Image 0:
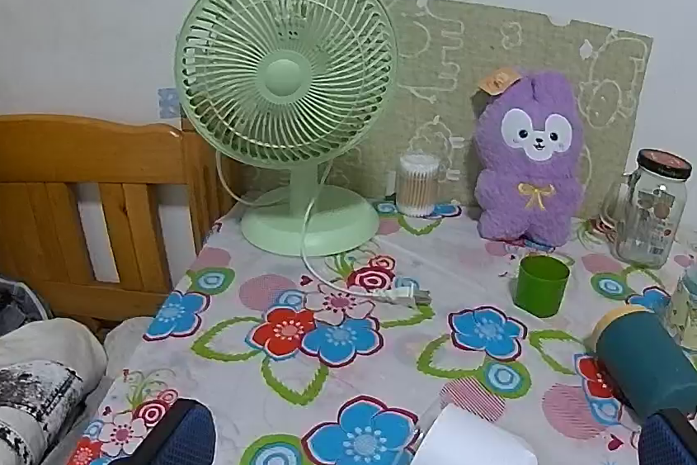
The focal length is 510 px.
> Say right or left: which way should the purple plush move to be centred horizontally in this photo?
left
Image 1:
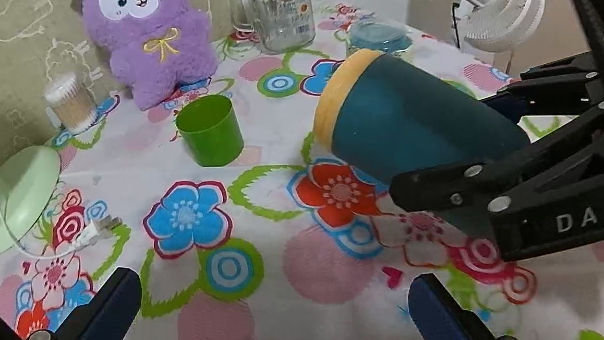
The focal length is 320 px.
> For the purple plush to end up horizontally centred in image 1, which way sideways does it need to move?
right
